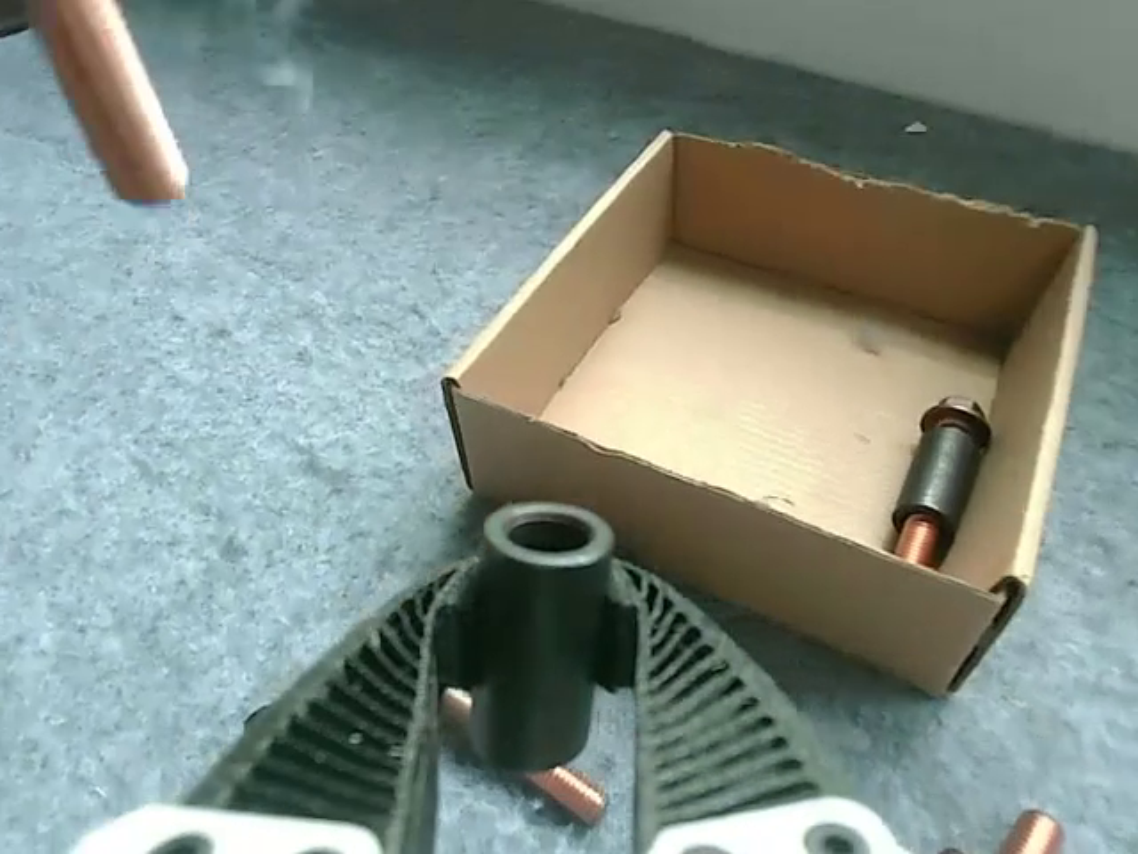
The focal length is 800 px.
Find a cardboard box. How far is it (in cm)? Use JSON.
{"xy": [721, 363], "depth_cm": 29.1}
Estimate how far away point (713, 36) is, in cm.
47.6
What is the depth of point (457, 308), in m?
0.323
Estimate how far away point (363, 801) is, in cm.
7.9
